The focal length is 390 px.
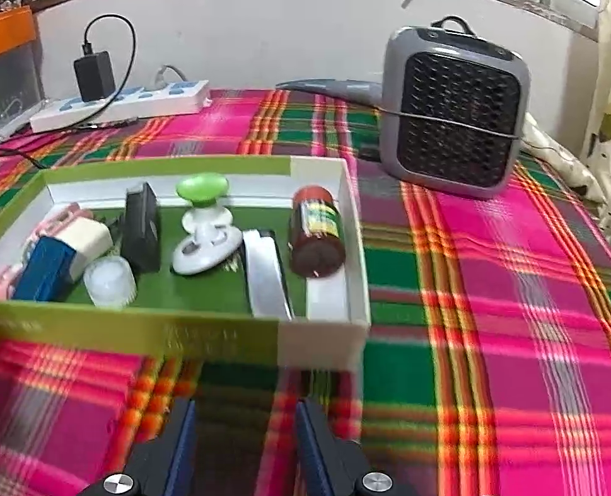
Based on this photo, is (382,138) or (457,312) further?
(382,138)

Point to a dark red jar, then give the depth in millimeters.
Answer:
(316,233), 201 millimeters

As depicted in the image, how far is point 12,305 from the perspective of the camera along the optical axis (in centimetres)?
14.8

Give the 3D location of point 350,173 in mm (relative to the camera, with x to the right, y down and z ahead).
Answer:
(39, -64, 326)

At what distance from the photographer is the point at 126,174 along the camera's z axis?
0.266 m

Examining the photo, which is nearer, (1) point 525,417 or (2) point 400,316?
(1) point 525,417

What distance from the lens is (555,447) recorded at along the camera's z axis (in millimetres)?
144

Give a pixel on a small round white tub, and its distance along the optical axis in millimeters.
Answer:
(110, 280), 185 millimeters

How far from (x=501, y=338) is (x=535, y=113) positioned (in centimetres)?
62.7

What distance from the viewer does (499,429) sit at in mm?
152

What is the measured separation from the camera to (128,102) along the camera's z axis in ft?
1.406

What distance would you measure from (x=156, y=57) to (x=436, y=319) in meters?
0.653

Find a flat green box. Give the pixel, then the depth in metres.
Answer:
[120, 331], 0.158 metres

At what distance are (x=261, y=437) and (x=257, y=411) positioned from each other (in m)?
0.013

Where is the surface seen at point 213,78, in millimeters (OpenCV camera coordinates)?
(-152, -310, 638)

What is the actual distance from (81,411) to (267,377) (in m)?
0.090

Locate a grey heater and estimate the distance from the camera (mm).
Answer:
(454, 110), 265 mm

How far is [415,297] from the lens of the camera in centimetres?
21.6

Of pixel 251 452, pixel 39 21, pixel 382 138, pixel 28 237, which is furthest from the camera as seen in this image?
pixel 39 21

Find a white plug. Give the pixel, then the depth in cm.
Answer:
(85, 242), 20.8 cm

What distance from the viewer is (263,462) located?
0.137 meters

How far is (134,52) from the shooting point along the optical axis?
59.7 cm
